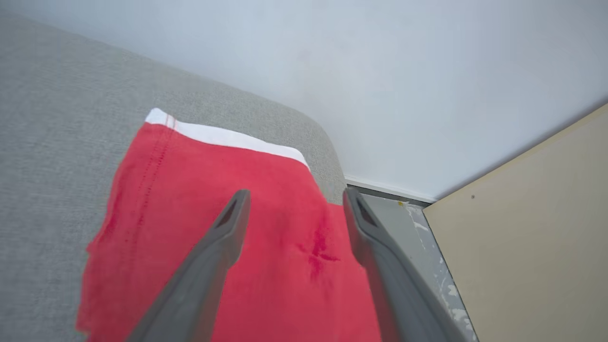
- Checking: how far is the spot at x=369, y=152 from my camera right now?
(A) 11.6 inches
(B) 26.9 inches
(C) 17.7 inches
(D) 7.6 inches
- (B) 26.9 inches
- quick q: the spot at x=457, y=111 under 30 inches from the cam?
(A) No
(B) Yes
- (B) Yes
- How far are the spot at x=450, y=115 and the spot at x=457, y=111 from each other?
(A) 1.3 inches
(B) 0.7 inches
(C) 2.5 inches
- (B) 0.7 inches
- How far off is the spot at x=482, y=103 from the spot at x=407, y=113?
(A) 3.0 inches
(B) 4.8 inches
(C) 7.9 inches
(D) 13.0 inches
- (C) 7.9 inches
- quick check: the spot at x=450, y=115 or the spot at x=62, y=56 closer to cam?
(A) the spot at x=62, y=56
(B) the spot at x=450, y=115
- (A) the spot at x=62, y=56
